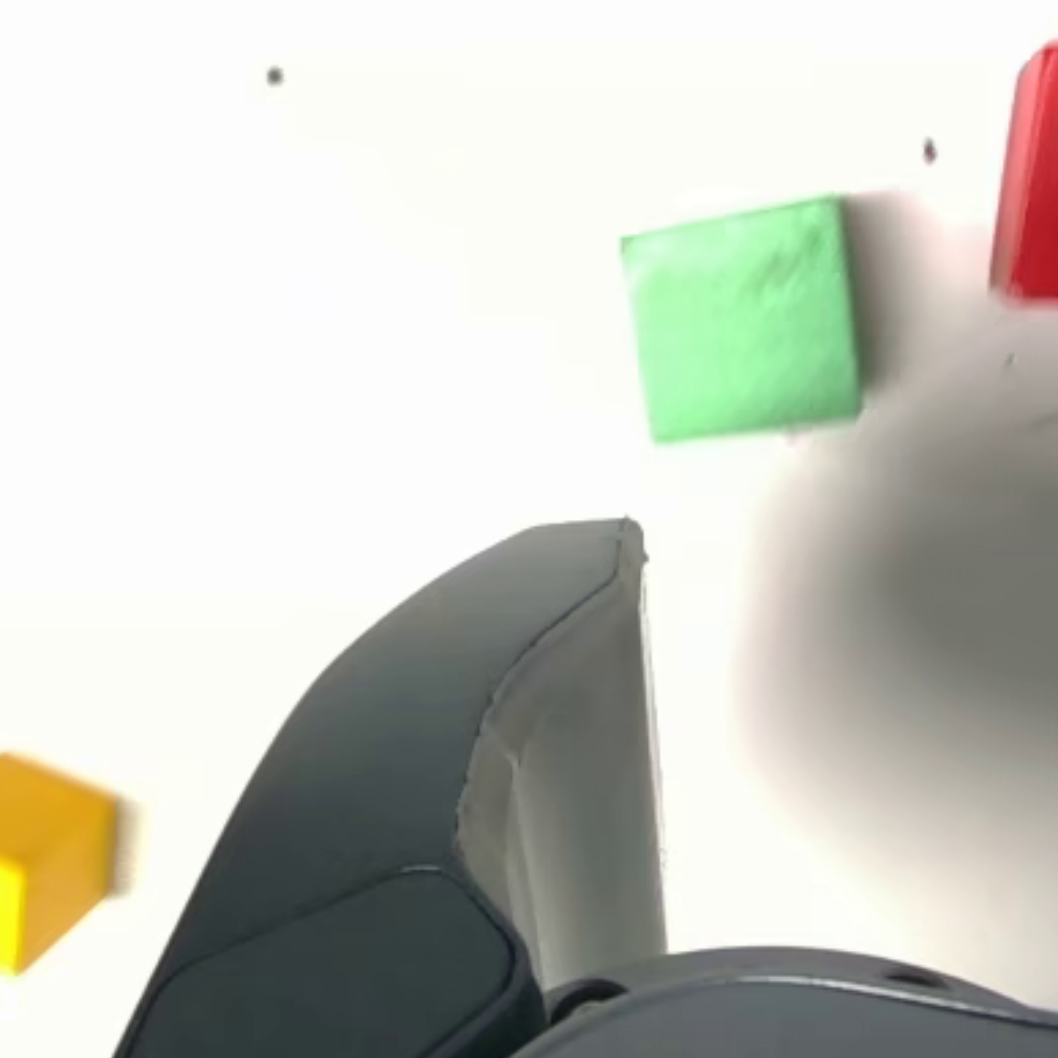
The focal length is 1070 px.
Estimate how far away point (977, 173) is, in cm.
21.0
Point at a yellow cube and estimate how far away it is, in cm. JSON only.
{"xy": [4, 852], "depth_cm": 28.7}
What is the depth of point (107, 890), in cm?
32.9
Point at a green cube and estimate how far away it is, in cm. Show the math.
Pixel: (737, 298)
Opposite edges: (636, 335), (849, 306)
Span in the image = √((849 - 636)² + (335 - 306)²) = 215 px
Actual span ≈ 3.9 cm
Distance = focal length × actual span / span in the image = 1070 × 3.9 / 215 = 19.4 cm
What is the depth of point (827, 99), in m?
0.211
